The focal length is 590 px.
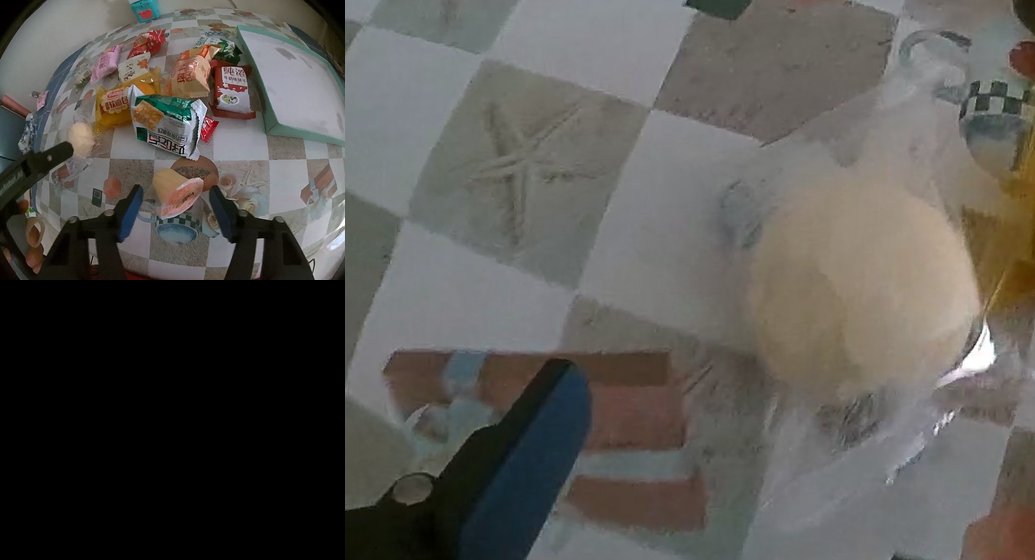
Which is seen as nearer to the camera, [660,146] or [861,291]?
[861,291]

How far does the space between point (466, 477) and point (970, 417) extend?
0.436 ft

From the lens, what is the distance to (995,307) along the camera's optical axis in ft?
0.517

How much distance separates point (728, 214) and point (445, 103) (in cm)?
10.6

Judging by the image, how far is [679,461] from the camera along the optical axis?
6.19 inches

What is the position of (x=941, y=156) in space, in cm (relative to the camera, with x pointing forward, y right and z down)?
(16.8, 7.7, -3.8)

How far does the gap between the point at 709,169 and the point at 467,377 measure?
9.6 cm

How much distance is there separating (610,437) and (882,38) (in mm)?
152

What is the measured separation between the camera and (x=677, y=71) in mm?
181

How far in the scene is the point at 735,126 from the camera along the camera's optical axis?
0.175m

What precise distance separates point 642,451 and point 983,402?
97mm

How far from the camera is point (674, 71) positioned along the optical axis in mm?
181

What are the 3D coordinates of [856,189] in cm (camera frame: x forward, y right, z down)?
(13.7, 4.0, -2.1)

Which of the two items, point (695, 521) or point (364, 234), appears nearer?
point (695, 521)

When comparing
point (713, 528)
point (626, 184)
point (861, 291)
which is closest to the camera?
point (861, 291)

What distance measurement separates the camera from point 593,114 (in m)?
0.180

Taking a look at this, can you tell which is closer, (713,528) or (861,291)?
(861,291)

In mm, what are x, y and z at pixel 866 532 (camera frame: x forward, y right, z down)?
(149, 45, 71)

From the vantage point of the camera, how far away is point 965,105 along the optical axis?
0.170 meters

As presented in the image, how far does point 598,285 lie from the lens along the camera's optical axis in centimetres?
16.9

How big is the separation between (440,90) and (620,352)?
0.360ft

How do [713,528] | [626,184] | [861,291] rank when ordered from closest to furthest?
[861,291], [713,528], [626,184]

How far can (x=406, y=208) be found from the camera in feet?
0.589
